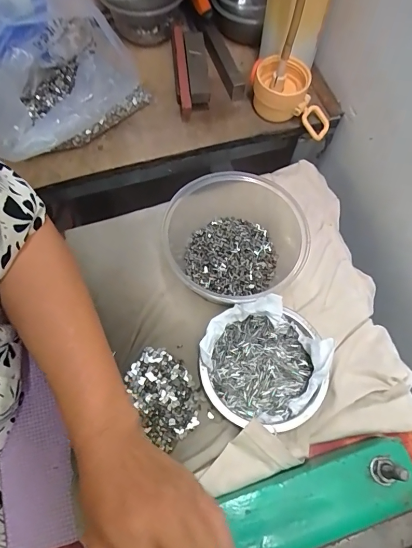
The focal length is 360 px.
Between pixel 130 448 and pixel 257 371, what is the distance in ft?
0.493

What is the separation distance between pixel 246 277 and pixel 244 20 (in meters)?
0.344

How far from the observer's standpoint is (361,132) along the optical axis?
0.454 meters

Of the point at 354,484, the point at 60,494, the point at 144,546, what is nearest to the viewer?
the point at 144,546

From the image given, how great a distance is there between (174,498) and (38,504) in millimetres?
171

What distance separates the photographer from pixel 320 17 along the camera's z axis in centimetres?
40.3

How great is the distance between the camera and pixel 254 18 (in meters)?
0.460

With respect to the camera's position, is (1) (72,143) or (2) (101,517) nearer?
(2) (101,517)

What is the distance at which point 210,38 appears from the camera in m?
0.480

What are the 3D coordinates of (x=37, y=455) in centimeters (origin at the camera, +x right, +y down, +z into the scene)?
(-15.7, 16.9, 33.9)

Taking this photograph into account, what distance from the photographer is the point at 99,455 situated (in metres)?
0.253

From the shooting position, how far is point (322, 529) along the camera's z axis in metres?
0.278

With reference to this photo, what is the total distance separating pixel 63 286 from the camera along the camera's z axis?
30.7 cm

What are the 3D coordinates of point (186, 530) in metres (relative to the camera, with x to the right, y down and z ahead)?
(-0.012, 0.150, 0.213)

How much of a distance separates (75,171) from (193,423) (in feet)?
1.021

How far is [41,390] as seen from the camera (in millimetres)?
360

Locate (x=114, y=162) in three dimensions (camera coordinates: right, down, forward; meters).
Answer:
(-0.109, -0.134, 0.436)

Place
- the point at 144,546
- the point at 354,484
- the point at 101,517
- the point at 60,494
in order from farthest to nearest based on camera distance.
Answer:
the point at 60,494
the point at 354,484
the point at 101,517
the point at 144,546

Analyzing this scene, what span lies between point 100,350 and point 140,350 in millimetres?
80

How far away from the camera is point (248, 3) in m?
0.464

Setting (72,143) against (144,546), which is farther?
(72,143)

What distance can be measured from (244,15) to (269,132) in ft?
0.516

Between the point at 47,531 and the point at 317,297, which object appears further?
the point at 317,297
